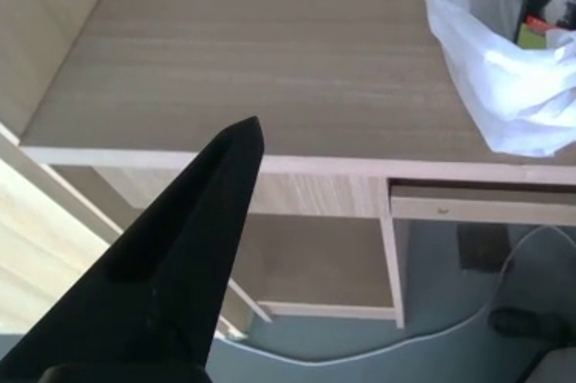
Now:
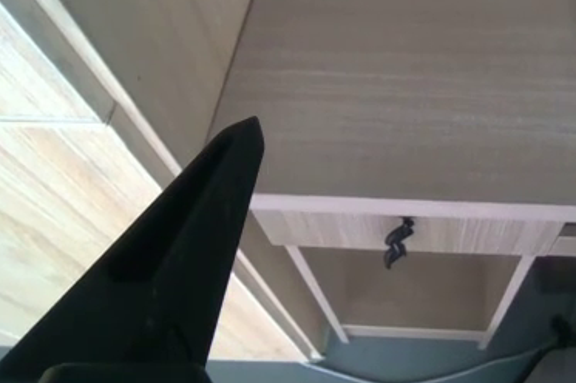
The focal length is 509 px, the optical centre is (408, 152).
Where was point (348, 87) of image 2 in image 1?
[185, 53]
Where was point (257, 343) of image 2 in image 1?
hidden
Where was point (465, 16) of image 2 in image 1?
out of view
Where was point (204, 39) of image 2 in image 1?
[37, 6]
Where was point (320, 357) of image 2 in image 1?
[241, 335]
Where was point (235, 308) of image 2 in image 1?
hidden
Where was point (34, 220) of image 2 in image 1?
out of view
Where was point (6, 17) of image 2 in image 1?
out of view
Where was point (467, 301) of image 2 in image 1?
[381, 279]
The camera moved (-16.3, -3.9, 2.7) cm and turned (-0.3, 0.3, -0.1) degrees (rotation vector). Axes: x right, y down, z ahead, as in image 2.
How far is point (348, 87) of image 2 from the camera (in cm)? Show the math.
Match in image 1: (185, 53)
Lens distortion: small
With the camera's turn undone = (185, 53) rotated by (0.3, -0.3, 0.1) degrees = (182, 50)
Parallax in x = 182 - 348 = -166 px
Pixels from centre = 182 - 408 = -226 px
Depth = (focal length * move right - pixels from centre * move ahead) / parallax = (509 * (-16.3) - (-226) * 2.7) / (-166) = (-8296.7 - (-610.2)) / (-166) = -7686.5 / (-166) = 46.3 cm
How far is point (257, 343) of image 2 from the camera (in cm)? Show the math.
Match in image 1: hidden, so can't triangulate
Estimated depth ≈ 79.3 cm
